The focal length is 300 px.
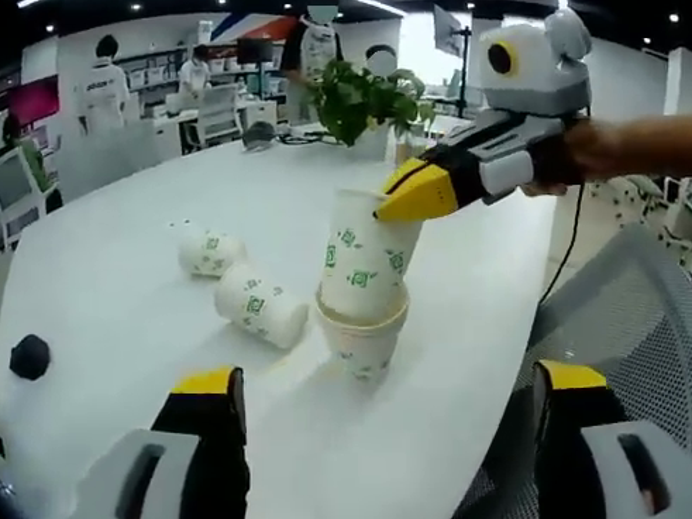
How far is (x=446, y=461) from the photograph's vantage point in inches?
7.65

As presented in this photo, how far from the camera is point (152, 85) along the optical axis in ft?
11.11

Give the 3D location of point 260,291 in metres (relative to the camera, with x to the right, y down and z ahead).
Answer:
(-0.086, 0.032, 0.288)

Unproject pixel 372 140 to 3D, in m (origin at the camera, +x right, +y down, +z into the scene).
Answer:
(0.074, -0.352, 0.830)

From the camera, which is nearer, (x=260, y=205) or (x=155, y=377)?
(x=155, y=377)

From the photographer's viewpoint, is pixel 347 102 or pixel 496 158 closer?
pixel 496 158

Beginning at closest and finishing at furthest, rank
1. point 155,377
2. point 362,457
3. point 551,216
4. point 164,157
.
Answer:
point 362,457 → point 155,377 → point 551,216 → point 164,157

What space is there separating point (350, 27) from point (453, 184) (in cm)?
716.0

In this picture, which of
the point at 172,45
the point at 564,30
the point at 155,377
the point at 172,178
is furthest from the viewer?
the point at 172,45

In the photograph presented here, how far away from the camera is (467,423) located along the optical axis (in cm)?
22.1

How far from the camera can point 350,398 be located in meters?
0.26

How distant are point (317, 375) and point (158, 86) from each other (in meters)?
5.29

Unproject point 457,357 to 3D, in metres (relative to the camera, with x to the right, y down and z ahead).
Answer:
(0.112, 0.105, 0.284)

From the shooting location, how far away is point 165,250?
1.498ft

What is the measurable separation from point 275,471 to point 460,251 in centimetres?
39.5

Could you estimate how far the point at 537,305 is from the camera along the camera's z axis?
1.098 ft

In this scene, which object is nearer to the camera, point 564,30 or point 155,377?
point 564,30

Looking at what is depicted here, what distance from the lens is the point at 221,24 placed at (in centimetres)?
390.9

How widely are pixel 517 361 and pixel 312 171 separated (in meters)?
0.67

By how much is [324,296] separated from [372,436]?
128 mm

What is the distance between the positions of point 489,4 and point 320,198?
5.71 meters

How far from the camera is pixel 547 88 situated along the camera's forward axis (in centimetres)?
13.0

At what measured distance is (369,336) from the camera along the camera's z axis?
20.9 centimetres
